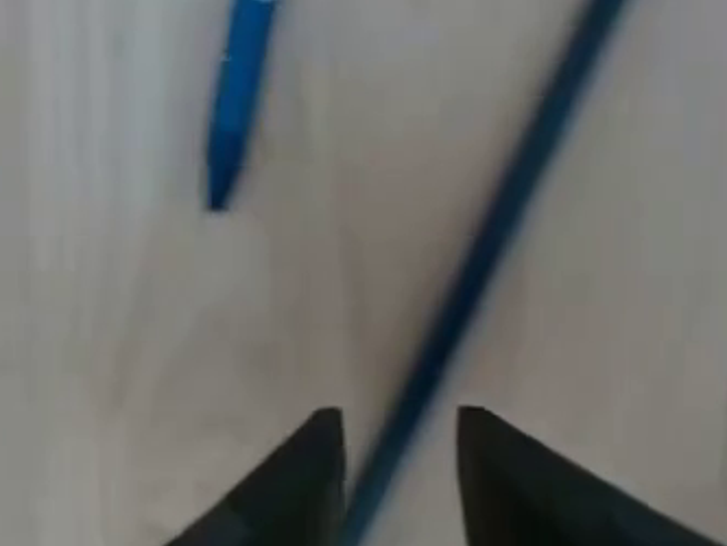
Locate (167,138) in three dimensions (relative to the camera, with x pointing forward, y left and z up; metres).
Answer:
(0.127, 0.035, 0.024)

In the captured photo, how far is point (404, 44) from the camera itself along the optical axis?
0.419ft

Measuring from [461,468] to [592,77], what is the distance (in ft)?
0.245

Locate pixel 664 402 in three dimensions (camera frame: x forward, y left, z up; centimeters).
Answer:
(14.0, -6.0, -2.6)

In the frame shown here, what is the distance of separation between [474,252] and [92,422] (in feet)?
0.263

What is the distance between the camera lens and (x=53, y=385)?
13.2 centimetres

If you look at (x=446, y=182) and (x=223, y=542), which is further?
(x=446, y=182)

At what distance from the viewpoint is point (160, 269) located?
0.130 m

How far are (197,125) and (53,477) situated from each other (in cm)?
7.4

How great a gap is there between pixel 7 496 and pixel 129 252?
0.182ft

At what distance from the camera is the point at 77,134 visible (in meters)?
0.126

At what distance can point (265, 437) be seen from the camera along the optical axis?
13.6 centimetres

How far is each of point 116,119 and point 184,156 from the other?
1.3cm

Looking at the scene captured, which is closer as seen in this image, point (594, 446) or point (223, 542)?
point (223, 542)

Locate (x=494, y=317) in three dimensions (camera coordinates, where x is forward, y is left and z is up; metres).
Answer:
(0.136, -0.025, -0.009)

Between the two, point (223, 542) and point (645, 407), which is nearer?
point (223, 542)

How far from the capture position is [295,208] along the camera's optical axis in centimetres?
13.0

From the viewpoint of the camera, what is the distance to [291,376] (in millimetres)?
135

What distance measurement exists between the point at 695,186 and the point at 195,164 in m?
0.092

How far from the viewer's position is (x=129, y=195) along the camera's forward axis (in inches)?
5.05

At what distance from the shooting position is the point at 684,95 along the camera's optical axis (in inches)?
5.21
